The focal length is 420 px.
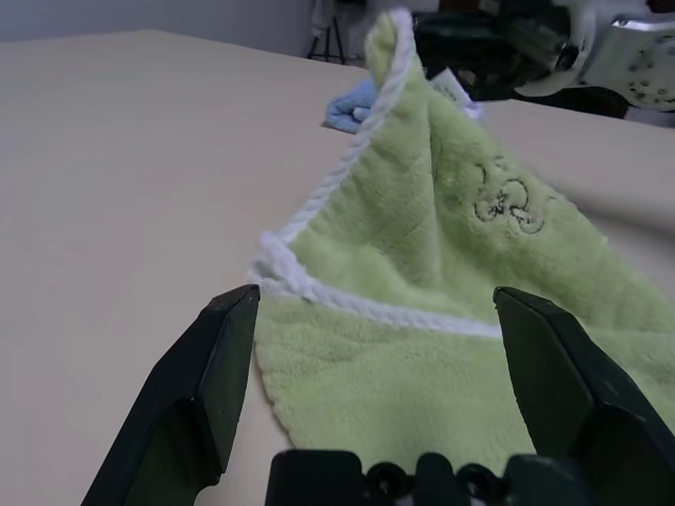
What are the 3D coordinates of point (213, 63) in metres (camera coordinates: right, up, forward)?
(-0.243, 0.382, 0.809)

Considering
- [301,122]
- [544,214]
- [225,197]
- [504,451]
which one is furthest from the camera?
[301,122]

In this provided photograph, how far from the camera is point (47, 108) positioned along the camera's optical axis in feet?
1.71

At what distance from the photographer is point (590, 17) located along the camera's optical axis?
27.5 cm

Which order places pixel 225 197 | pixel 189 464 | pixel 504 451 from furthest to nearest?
pixel 225 197
pixel 504 451
pixel 189 464

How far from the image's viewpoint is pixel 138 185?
371 mm

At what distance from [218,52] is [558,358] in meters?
1.01

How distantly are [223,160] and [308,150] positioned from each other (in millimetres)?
97

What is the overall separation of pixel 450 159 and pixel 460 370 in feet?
0.40

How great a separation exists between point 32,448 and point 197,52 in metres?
0.91

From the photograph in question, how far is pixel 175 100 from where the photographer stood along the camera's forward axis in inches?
23.18

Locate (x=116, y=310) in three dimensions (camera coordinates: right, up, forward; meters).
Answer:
(-0.129, -0.030, 0.242)

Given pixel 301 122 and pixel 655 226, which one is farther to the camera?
pixel 301 122

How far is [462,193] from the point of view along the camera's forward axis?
248 millimetres

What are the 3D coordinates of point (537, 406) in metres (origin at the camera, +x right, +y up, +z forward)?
(0.045, -0.033, 0.093)

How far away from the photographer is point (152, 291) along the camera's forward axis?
25.7 cm

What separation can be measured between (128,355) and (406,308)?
148 millimetres

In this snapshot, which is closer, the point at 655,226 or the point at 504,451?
the point at 504,451

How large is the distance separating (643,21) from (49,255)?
0.42 meters

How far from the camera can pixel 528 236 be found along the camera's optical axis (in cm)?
24.0

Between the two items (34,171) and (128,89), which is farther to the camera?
(128,89)

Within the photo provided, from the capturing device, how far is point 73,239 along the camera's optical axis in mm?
295

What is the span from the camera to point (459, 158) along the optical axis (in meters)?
0.24
